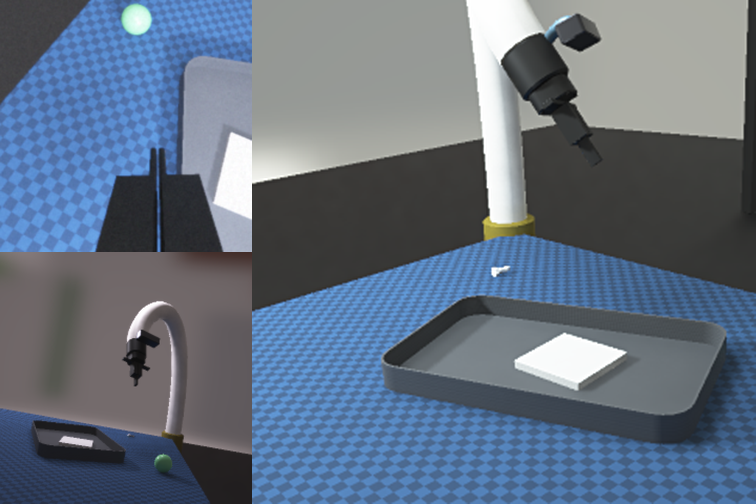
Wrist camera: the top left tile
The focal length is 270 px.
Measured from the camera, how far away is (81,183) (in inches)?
12.14

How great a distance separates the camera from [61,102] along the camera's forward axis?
33.0 cm

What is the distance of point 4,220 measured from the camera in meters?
0.296

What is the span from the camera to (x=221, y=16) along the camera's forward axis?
382 millimetres

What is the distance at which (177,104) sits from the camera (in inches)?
13.33
